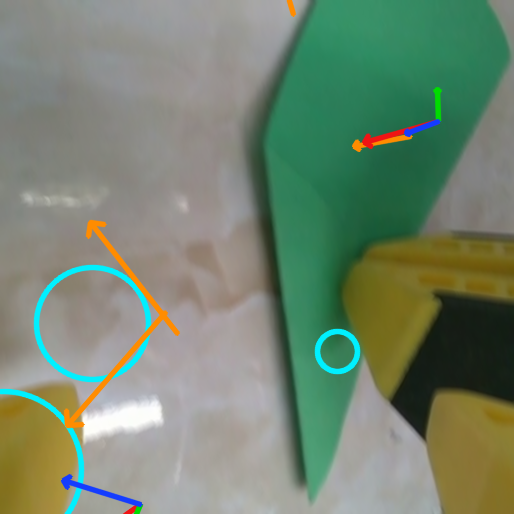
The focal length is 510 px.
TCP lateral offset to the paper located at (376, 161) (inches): right: 1.7
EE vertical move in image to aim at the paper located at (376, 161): up
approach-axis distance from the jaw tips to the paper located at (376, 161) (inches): 4.0
